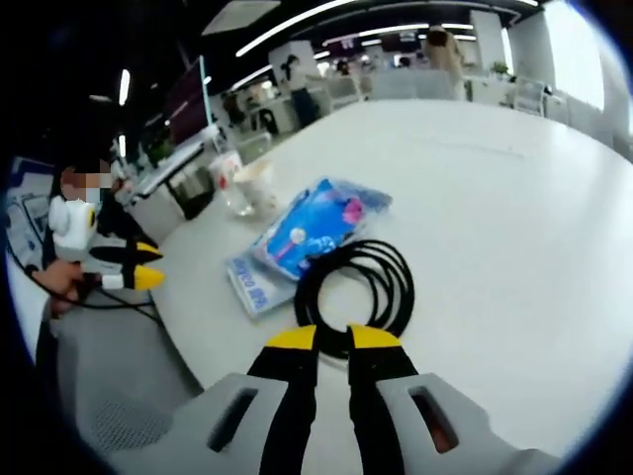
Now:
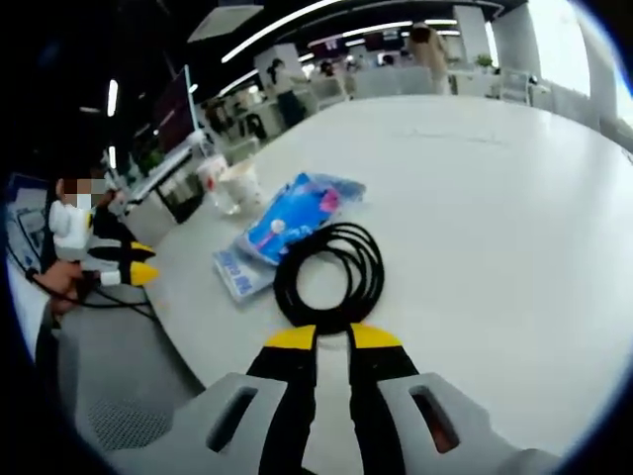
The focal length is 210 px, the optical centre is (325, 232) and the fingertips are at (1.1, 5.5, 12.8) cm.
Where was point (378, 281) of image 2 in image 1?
[407, 307]
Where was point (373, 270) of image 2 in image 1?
[402, 295]
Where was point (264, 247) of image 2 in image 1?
[282, 258]
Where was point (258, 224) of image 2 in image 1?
[276, 232]
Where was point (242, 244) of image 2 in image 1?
[259, 255]
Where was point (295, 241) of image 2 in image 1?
[317, 255]
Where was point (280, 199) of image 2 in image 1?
[299, 205]
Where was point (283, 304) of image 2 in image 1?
[302, 321]
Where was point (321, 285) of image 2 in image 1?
[344, 303]
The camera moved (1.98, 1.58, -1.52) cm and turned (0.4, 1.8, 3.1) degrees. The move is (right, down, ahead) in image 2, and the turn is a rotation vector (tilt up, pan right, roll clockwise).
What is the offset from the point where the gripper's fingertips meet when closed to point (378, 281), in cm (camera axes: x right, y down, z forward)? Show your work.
In image 1: (407, 307)
Lens distortion: too large to triangulate
Depth by eye ≈ 17.8 cm
Right of the camera ≈ 4.7 cm
Down from the camera ≈ 4.3 cm
From the fingertips = (right, down, depth) - fingertips = (4.7, 4.3, 17.8) - (1.1, 5.5, 12.8) = (3.6, -1.2, 5.0) cm
Would the fingertips close on that exact spot? no
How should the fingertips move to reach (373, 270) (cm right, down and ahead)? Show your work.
In image 1: (402, 295)
Lens distortion: too large to triangulate
Depth by eye ≈ 18.7 cm
Right of the camera ≈ 4.4 cm
Down from the camera ≈ 3.5 cm
From the fingertips = (right, down, depth) - fingertips = (4.4, 3.5, 18.7) - (1.1, 5.5, 12.8) = (3.3, -2.0, 5.9) cm
Would the fingertips close on that exact spot? no
